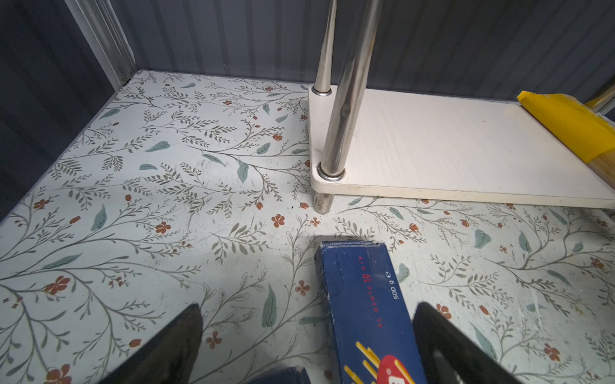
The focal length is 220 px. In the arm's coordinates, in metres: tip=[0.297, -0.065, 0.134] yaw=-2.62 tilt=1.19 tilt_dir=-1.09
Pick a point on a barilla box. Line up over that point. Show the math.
Barilla box: at (379, 356)
Spot straight below the gripper: (293, 355)
Gap right in the picture ≈ 0.062 m
Gap up in the picture ≈ -0.004 m
Picture right, in the arm's axes = (cos(yaw), sin(yaw)) = (cos(-2.62), sin(-2.62)) = (-0.867, -0.498)
Picture up, in the arm's axes = (-sin(yaw), cos(yaw)) = (0.498, -0.867)
Move = gap right × picture right + gap up × picture up = 0.062 × (-0.867, -0.498) + (-0.004) × (0.498, -0.867) = (-0.056, -0.027) m
New position = tip + move = (0.297, -0.065) + (-0.056, -0.027) = (0.241, -0.092) m
Distance to move = √((-0.056)² + (-0.027)²) = 0.062 m
Already lined up (within 0.02 m)? 0.062 ≥ 0.02, so no
